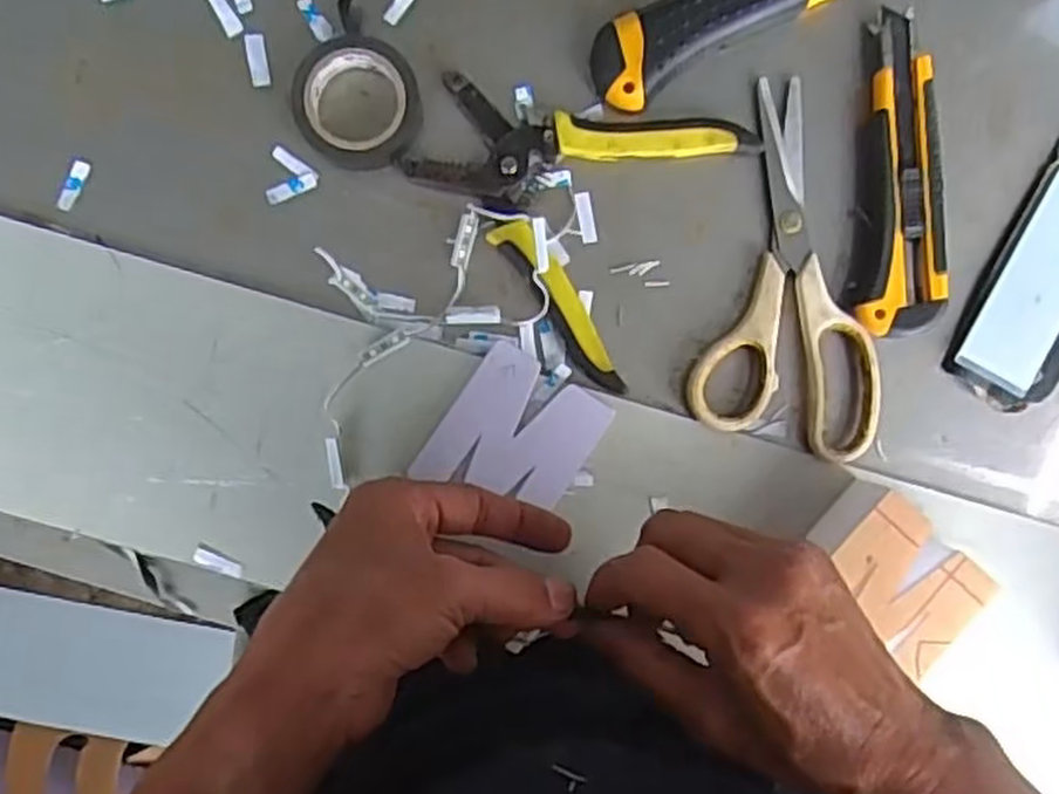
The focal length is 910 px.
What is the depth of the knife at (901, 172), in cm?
45.1
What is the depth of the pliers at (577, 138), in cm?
44.3
